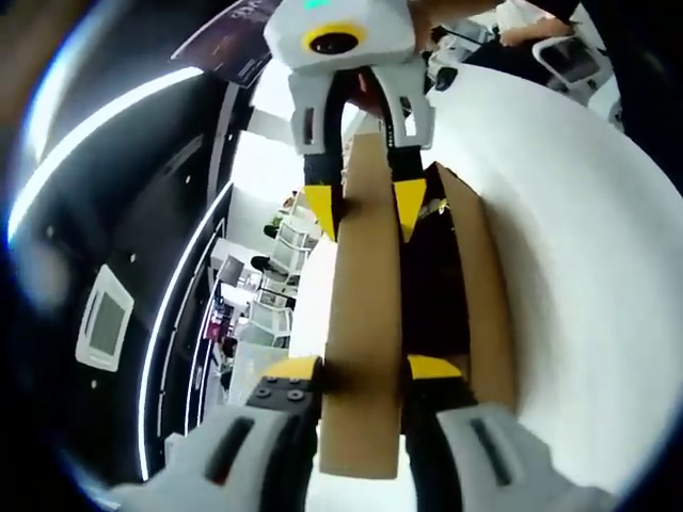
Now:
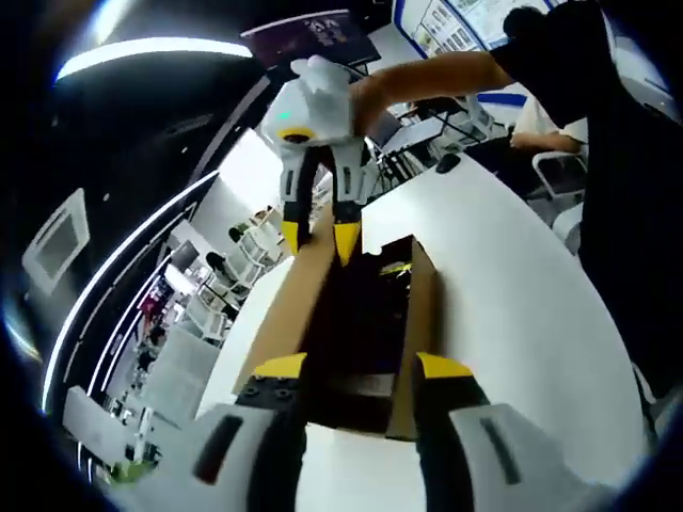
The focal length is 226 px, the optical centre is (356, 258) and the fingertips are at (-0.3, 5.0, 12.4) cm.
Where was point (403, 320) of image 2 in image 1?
[461, 275]
